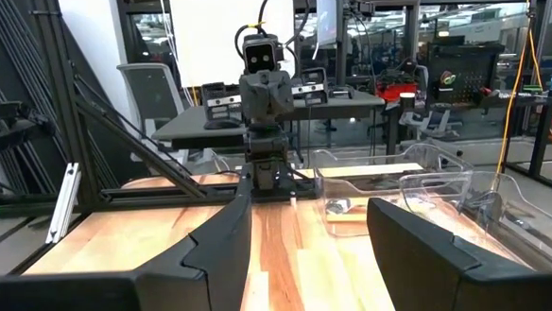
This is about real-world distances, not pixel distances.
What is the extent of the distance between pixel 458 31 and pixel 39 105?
13.760ft

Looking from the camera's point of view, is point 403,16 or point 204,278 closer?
point 204,278

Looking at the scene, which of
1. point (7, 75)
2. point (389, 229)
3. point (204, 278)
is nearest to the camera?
point (204, 278)

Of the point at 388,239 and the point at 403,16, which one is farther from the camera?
the point at 403,16

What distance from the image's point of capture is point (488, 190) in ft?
1.607

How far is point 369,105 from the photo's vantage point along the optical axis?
3.317ft

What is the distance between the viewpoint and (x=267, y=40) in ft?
1.502

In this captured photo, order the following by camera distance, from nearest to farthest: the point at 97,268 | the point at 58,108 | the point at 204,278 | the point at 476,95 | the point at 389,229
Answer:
the point at 204,278
the point at 389,229
the point at 97,268
the point at 58,108
the point at 476,95

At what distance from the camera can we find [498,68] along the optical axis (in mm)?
2171

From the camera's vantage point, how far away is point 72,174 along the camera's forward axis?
1.964 feet

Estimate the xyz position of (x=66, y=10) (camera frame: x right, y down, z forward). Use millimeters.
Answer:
(-1932, -1336, 2868)

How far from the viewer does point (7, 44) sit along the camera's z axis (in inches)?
92.60

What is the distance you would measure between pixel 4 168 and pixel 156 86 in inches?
56.81

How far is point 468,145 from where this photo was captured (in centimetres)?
335.6

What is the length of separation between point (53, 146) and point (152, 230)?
2.551 meters

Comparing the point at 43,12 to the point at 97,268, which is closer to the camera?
the point at 97,268

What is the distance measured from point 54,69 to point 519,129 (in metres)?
4.232

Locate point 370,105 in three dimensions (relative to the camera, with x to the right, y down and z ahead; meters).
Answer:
(0.317, -0.168, 1.011)

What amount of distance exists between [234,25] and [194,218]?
269.4cm

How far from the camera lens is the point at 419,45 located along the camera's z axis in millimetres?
3423

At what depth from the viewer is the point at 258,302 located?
0.376 metres

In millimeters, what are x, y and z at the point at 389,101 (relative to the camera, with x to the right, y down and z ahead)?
(927, -438, 2435)

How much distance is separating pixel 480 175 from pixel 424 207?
0.103m
